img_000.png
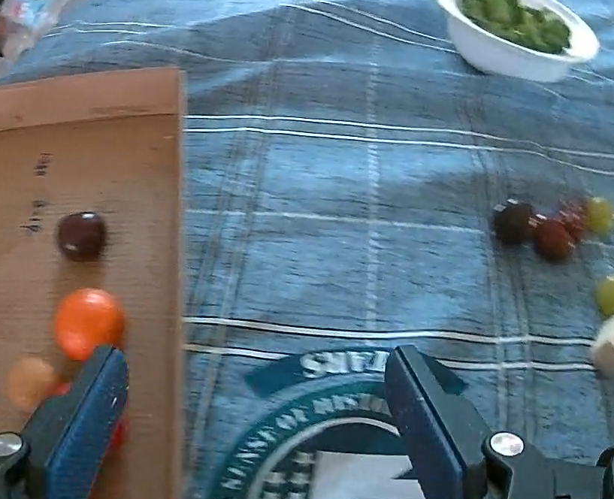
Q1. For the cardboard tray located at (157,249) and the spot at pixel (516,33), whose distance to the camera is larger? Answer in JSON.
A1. {"result": "spot at pixel (516,33)"}

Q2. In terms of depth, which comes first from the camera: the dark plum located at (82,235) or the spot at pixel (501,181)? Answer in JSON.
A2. {"result": "dark plum located at (82,235)"}

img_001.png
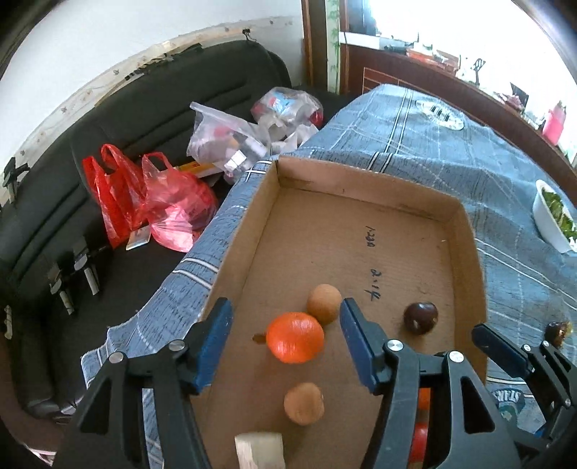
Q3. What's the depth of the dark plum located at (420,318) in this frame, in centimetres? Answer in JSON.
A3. {"result_cm": 13.4}

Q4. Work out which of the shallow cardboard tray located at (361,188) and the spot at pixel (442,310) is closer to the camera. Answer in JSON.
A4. {"result": "spot at pixel (442,310)"}

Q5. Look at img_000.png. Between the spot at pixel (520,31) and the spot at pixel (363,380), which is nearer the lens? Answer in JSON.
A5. {"result": "spot at pixel (363,380)"}

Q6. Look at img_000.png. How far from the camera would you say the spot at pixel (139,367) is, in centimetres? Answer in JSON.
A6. {"result_cm": 20.2}

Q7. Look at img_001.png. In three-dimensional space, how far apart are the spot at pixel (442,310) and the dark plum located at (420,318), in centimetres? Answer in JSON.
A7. {"result_cm": 4.3}

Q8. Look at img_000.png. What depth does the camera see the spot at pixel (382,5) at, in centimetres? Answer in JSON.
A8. {"result_cm": 37.9}

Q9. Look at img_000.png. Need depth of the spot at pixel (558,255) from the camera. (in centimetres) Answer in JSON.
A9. {"result_cm": 24.3}

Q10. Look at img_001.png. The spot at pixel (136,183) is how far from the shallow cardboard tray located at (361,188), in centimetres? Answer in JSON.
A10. {"result_cm": 75.5}

